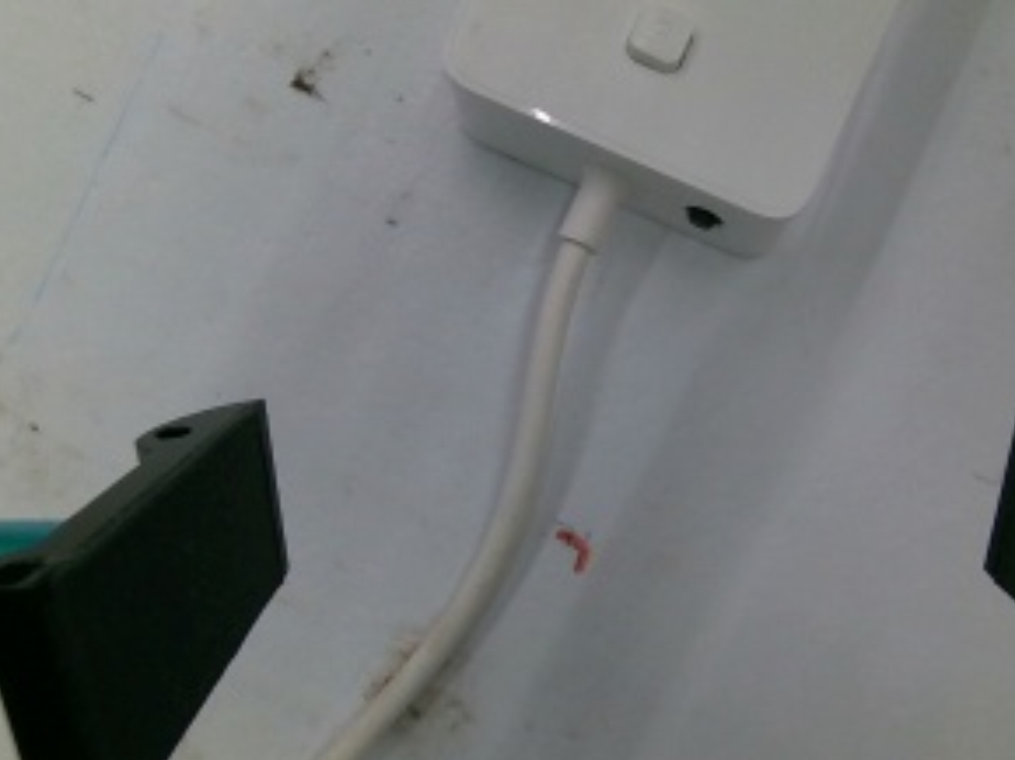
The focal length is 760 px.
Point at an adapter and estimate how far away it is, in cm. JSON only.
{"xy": [684, 92], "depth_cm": 16.2}
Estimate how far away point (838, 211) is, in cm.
18.9
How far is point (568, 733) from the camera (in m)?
0.185
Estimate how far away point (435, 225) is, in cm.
19.1
